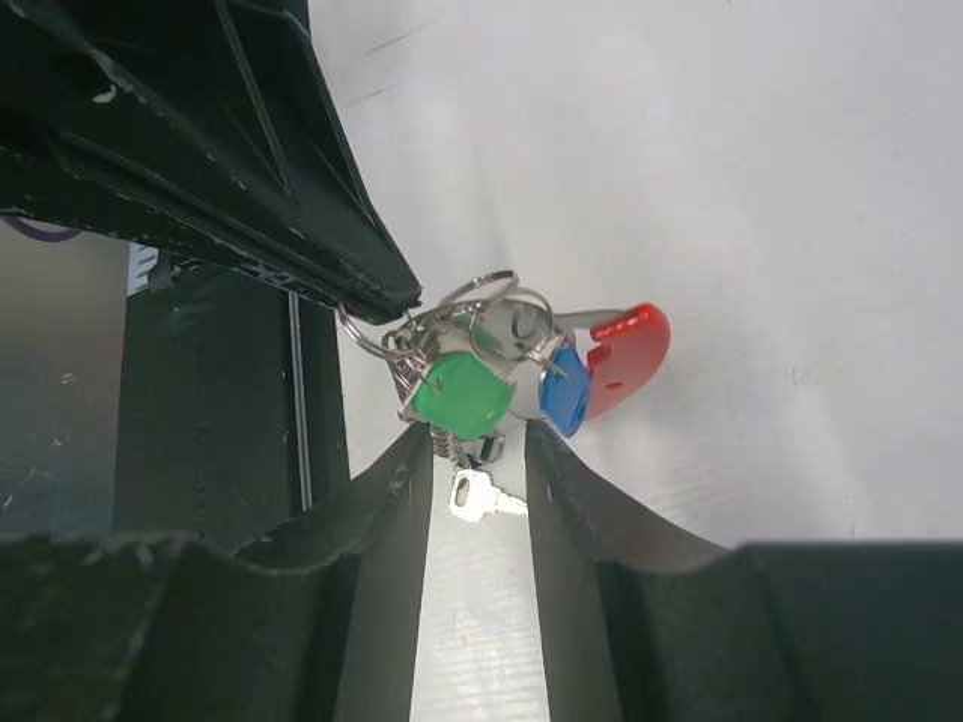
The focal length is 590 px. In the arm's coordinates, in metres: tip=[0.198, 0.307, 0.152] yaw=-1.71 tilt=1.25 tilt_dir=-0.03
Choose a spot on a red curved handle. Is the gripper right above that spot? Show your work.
Red curved handle: at (634, 339)
Going straight down, the gripper lands at: (577, 503)
Error right in the image ≈ 0.039 m
Error up in the image ≈ 0.031 m
Image right, in the arm's axes = (cos(yaw), sin(yaw)) = (cos(-1.71), sin(-1.71)) = (-0.139, -0.990)
Image up, in the arm's axes = (-sin(yaw), cos(yaw)) = (0.990, -0.139)
Move = error right × image right + error up × image up = 0.039 × (-0.139, -0.990) + 0.031 × (0.990, -0.139) = (0.025, -0.043) m
New position = tip + move = (0.198, 0.307) + (0.025, -0.043) = (0.223, 0.264) m
Length of the move = √(0.025² + (-0.043)²) = 0.050 m
Lined up (within 0.02 m)? 0.050 ≥ 0.02, so no
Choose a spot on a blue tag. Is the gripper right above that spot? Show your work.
Blue tag: at (566, 397)
Going straight down, the gripper lands at: (577, 503)
Error right in the image ≈ 0.018 m
Error up in the image ≈ 0.017 m
Image right, in the arm's axes = (cos(yaw), sin(yaw)) = (cos(-1.71), sin(-1.71)) = (-0.139, -0.990)
Image up, in the arm's axes = (-sin(yaw), cos(yaw)) = (0.990, -0.139)
Move = error right × image right + error up × image up = 0.018 × (-0.139, -0.990) + 0.017 × (0.990, -0.139) = (0.014, -0.020) m
New position = tip + move = (0.198, 0.307) + (0.014, -0.020) = (0.212, 0.287) m
Length of the move = √(0.014² + (-0.020)²) = 0.024 m
Lined up (within 0.02 m)? 0.024 ≥ 0.02, so no
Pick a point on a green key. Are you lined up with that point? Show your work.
Green key: at (462, 399)
Going straight down, the gripper lands at: (577, 503)
Error right in the image ≈ -0.006 m
Error up in the image ≈ 0.012 m
Image right, in the arm's axes = (cos(yaw), sin(yaw)) = (cos(-1.71), sin(-1.71)) = (-0.139, -0.990)
Image up, in the arm's axes = (-sin(yaw), cos(yaw)) = (0.990, -0.139)
Move = error right × image right + error up × image up = -0.006 × (-0.139, -0.990) + 0.012 × (0.990, -0.139) = (0.013, 0.004) m
New position = tip + move = (0.198, 0.307) + (0.013, 0.004) = (0.211, 0.311) m
Length of the move = √(0.013² + 0.004²) = 0.014 m
Lined up (within 0.02 m)? 0.014 < 0.02, so yes
